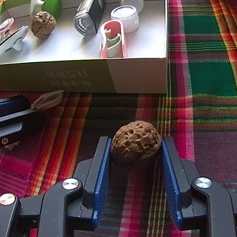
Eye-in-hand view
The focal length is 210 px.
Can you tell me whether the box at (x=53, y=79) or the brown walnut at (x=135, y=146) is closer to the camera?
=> the brown walnut
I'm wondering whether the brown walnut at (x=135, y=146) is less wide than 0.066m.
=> yes
